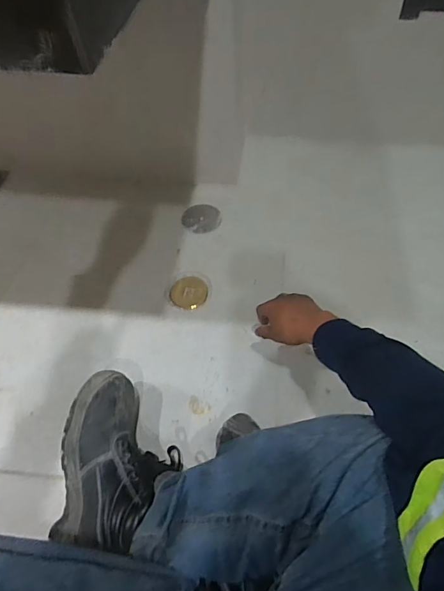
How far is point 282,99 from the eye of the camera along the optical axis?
116.7 cm

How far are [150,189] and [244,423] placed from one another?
69.3cm

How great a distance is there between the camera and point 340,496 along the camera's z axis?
1.403 ft

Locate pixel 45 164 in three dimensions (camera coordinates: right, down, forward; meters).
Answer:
(-0.474, -0.359, 1.116)

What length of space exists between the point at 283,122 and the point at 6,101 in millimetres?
747

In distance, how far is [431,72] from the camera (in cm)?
99.4

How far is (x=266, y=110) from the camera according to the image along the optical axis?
47.31 inches

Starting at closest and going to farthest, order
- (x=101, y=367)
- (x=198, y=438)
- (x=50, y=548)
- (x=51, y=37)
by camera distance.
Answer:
(x=51, y=37), (x=50, y=548), (x=198, y=438), (x=101, y=367)

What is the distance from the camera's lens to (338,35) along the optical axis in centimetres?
99.7

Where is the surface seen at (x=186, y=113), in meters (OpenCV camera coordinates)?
(-0.080, -0.414, 0.898)

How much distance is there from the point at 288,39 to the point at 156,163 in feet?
1.720

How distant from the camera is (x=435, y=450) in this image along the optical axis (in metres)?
0.365

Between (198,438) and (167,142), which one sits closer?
(198,438)

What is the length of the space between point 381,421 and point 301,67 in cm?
104.0

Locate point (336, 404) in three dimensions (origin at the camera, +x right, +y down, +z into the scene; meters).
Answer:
(0.211, 0.197, 0.750)

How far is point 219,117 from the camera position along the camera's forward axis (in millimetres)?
903

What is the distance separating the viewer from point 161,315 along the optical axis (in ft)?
2.907

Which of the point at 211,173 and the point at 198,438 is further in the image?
the point at 211,173

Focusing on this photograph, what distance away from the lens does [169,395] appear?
78.3 centimetres

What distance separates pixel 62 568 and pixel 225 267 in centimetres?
61.2

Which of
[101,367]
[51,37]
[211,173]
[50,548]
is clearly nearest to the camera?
[51,37]

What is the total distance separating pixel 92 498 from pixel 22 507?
0.195 metres

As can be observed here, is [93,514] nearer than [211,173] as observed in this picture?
Yes
